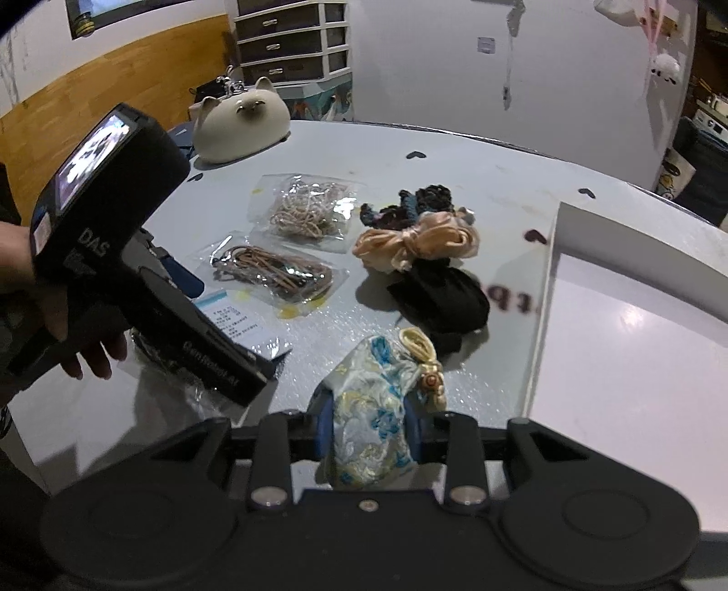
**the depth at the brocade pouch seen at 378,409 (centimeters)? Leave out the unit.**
12.5

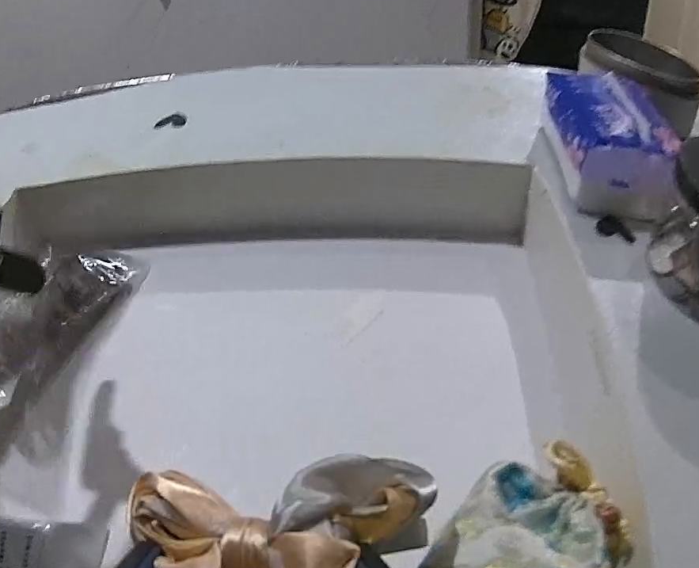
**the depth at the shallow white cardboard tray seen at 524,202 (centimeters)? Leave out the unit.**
33.8

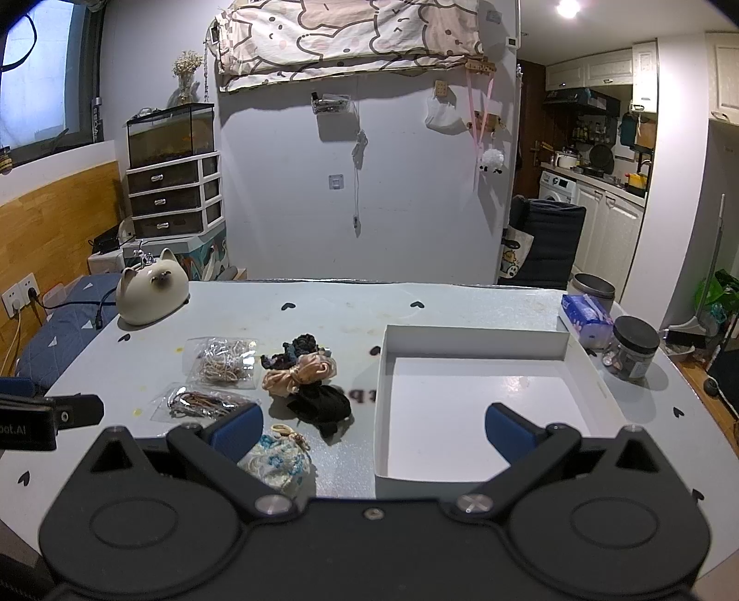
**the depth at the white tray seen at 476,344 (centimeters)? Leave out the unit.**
53.6

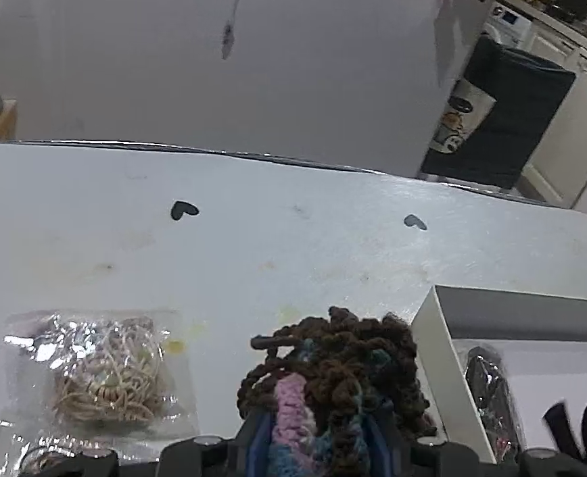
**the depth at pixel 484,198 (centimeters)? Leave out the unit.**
66.6

